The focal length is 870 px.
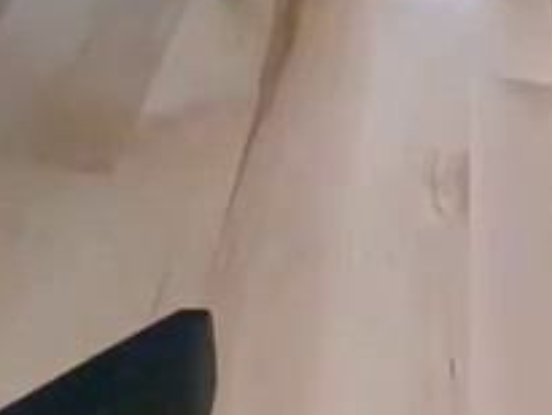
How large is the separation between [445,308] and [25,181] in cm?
16.1

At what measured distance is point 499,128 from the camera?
14.77 inches

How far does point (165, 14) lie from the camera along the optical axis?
16.57 inches

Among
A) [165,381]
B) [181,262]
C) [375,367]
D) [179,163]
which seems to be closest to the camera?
[165,381]

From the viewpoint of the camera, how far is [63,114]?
36.4 centimetres

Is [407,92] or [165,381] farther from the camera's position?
[407,92]

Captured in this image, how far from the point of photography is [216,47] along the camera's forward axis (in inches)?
15.96

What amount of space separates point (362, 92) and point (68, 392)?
0.317 metres

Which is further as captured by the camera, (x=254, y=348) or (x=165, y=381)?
(x=254, y=348)

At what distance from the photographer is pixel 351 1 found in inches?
17.32

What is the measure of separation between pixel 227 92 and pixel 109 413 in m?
0.310

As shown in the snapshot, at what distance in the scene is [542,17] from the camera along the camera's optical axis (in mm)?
443

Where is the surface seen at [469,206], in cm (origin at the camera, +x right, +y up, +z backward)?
(7.7, 0.1, -33.9)

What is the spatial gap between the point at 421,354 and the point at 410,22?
201mm

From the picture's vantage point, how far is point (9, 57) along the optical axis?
390 millimetres

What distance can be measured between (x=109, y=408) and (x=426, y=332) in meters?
0.226

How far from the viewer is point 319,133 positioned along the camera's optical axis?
365 millimetres

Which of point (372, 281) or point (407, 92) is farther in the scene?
point (407, 92)

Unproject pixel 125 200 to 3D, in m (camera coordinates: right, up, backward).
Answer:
(-0.054, 0.003, -0.331)

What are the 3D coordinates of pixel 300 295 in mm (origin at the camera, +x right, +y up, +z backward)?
(9, -30, -303)

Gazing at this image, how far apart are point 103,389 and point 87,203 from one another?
25.2 centimetres

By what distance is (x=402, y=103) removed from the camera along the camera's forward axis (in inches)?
15.10

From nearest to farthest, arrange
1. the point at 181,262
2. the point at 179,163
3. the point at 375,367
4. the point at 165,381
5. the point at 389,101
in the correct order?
1. the point at 165,381
2. the point at 375,367
3. the point at 181,262
4. the point at 179,163
5. the point at 389,101
